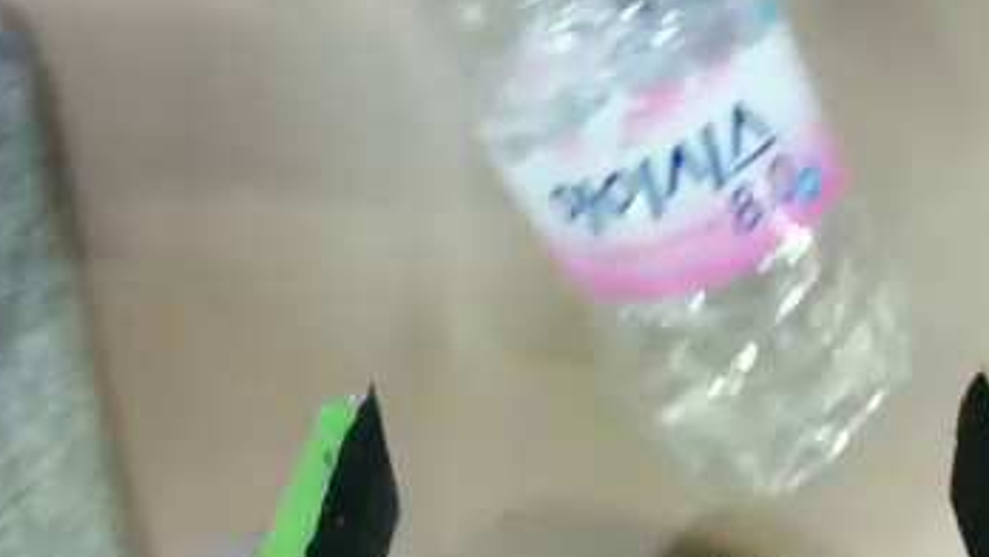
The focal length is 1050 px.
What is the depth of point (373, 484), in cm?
13.0
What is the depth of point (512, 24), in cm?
14.9
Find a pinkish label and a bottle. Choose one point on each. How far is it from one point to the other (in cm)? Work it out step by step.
Pinkish label: pixel (680, 191), depth ≈ 14.2 cm
Bottle: pixel (655, 129), depth ≈ 14.0 cm
Gap in the image plane ≈ 0.9 cm
Depth gap = 14.2 - 14.0 = 0.2 cm
Distance = √(gap in the image plane² + depth gap²) = √(0.9² + 0.2²) = 0.9 cm
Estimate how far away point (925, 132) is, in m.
0.20
